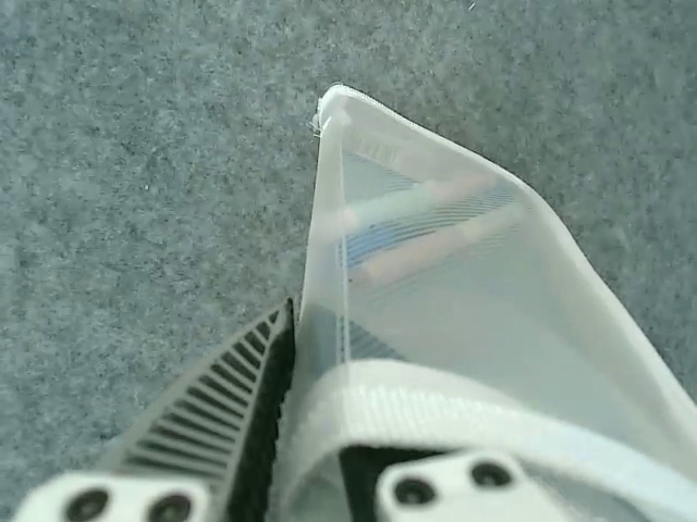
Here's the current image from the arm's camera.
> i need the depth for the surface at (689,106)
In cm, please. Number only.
31.9
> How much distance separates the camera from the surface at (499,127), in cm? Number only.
28.5
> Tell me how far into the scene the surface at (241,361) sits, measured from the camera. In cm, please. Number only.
10.9
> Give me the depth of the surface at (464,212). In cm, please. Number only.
27.4
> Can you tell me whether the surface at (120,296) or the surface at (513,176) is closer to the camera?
surface at (120,296)
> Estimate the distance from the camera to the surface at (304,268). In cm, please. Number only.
26.9
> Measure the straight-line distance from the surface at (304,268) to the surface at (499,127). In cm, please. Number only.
13.9
